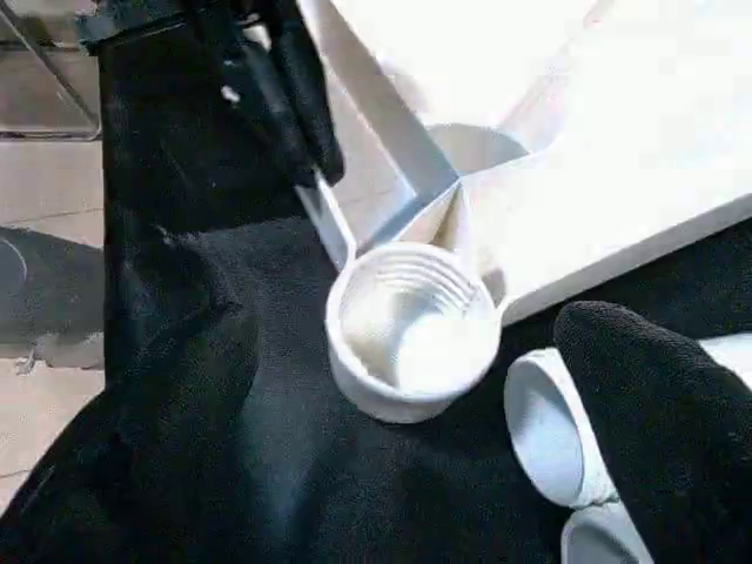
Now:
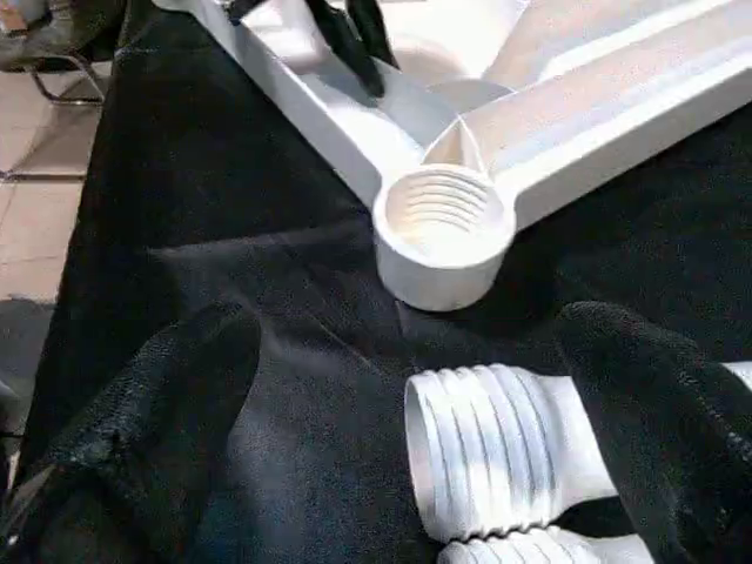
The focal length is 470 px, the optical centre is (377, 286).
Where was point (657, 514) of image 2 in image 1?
on the gripper
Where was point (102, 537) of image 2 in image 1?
on the gripper
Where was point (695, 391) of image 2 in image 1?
on the gripper
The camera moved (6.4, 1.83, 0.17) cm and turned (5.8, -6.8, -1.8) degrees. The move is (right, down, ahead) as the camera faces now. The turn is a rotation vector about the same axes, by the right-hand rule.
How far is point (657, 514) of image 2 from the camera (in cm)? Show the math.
Same point in image 1: it moves with the camera, so can't triangulate
Estimated depth ≈ 7.1 cm
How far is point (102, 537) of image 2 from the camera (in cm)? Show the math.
Same point in image 1: it moves with the camera, so can't triangulate
Estimated depth ≈ 5.5 cm
